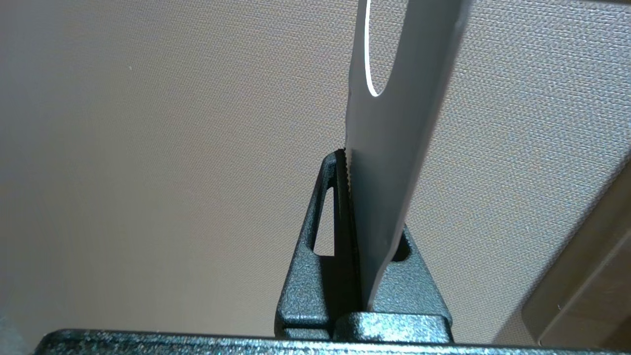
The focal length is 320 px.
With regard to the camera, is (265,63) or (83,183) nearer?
(265,63)

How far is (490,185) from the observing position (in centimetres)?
15.1

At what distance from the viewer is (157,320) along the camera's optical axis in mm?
390

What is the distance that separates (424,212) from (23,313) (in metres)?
0.920

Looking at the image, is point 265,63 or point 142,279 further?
point 142,279

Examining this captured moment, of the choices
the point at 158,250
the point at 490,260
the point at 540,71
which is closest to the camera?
the point at 540,71

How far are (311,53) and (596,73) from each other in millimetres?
116

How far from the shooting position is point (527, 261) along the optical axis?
160mm

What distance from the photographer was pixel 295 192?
202 mm

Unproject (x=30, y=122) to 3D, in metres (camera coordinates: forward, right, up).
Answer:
(0.297, -0.270, 0.053)

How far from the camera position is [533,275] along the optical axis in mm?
163

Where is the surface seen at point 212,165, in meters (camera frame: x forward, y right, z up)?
(0.222, -0.073, 0.009)

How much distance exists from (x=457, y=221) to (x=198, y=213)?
0.620 ft

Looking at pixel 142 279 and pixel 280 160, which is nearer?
pixel 280 160

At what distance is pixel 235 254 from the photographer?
0.257 meters

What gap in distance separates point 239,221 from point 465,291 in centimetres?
15.7

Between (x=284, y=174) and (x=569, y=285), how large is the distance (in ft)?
0.521

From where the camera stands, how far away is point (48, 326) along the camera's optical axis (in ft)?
2.153

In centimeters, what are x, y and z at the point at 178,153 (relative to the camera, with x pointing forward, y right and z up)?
(23.1, -10.1, 1.9)

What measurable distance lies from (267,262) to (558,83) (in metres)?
0.207

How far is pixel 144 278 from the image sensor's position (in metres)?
0.347

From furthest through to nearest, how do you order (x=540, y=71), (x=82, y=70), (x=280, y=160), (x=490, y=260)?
(x=82, y=70), (x=280, y=160), (x=490, y=260), (x=540, y=71)

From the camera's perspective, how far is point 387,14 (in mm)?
137
